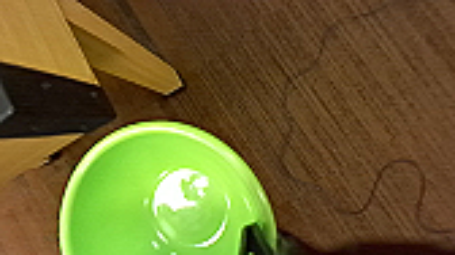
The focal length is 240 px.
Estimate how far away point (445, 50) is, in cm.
79.6
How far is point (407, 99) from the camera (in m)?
0.825
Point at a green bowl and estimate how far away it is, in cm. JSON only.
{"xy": [163, 196], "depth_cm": 21.0}
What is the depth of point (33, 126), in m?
0.196
